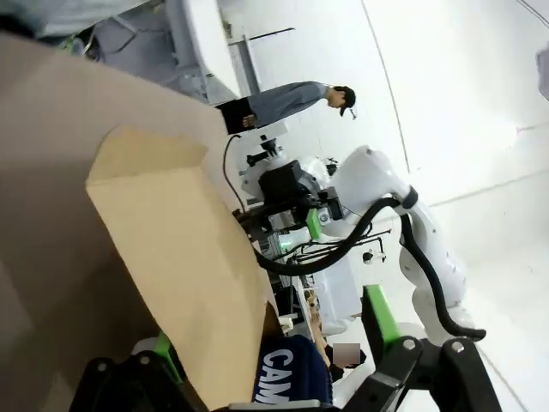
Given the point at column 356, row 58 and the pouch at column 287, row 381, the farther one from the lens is the point at column 356, row 58.
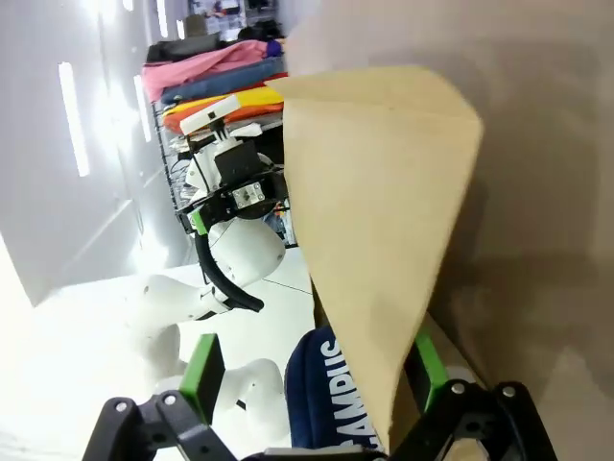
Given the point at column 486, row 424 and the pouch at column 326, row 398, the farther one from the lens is the pouch at column 326, row 398.
